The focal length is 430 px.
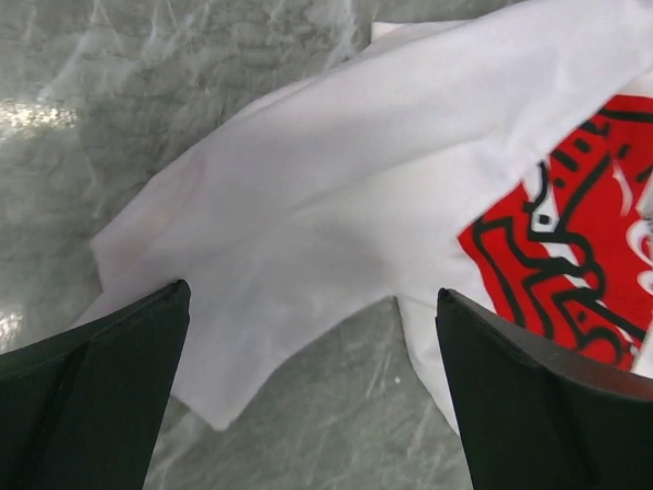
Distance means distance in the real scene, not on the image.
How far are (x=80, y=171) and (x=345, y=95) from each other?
0.370 feet

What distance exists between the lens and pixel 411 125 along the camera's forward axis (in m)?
0.206

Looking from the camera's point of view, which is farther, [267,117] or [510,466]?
[267,117]

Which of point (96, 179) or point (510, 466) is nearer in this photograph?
point (510, 466)

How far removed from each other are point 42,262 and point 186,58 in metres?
0.097

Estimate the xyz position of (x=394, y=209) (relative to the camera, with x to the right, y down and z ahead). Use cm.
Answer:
(3.4, -1.7, 21.2)

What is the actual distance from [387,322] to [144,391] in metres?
0.157

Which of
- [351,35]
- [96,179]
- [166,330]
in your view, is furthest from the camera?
[351,35]

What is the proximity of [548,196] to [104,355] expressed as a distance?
0.272m

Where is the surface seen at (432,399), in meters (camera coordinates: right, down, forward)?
(0.069, 0.101, 0.278)

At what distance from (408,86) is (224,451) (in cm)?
20.1

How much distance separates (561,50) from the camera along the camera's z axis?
0.243 m

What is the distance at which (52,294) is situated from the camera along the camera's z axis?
0.544ft

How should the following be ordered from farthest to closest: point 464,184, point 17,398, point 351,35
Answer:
point 464,184 → point 351,35 → point 17,398

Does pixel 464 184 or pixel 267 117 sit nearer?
pixel 267 117

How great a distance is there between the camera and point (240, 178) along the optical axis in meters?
0.178

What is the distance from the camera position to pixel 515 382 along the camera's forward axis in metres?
0.086

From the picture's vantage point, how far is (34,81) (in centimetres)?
15.1

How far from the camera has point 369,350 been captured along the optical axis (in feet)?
0.803

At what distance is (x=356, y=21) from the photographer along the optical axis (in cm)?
20.3

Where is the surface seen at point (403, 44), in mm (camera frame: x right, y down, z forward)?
(37, -96, 204)

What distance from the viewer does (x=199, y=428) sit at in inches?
8.08

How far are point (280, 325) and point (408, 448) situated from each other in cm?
14.2
